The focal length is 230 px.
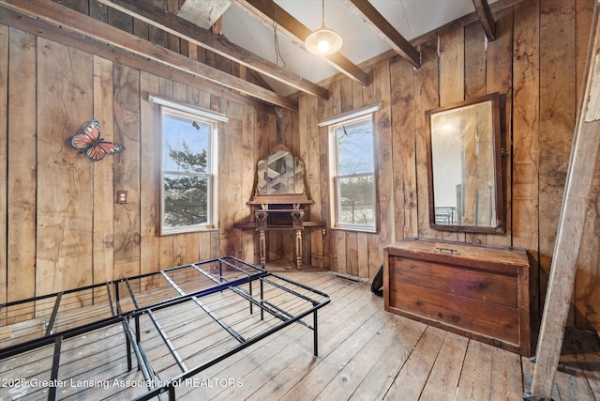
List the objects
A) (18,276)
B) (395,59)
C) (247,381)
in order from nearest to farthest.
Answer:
1. (247,381)
2. (18,276)
3. (395,59)

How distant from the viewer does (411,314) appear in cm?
201

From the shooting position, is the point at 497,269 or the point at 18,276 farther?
the point at 18,276

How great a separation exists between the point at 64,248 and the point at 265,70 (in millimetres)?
2645

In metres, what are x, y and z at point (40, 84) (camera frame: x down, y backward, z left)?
(-1.01, -2.02, 2.25)

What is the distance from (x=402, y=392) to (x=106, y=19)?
13.0ft

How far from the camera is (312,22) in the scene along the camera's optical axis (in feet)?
8.53

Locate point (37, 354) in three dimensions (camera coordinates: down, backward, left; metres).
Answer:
(1.06, -1.60, 1.81)

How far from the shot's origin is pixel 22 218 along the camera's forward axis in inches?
76.9

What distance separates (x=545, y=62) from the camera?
6.18ft

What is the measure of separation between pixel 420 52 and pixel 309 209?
2.35 m

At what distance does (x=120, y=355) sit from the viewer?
1.58 m

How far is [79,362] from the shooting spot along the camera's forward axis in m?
1.51

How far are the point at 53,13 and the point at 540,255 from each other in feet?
14.2

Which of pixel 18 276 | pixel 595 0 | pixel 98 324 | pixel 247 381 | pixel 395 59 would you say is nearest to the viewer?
pixel 98 324

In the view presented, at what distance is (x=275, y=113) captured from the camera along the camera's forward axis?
391 centimetres

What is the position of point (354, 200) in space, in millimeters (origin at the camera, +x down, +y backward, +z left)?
(0, -3215, -758)

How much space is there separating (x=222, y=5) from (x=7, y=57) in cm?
183

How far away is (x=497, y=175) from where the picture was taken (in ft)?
6.72

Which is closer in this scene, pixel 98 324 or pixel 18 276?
pixel 98 324

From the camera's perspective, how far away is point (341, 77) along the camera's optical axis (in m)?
3.15

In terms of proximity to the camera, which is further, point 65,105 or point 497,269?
point 65,105

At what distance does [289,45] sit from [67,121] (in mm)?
2502
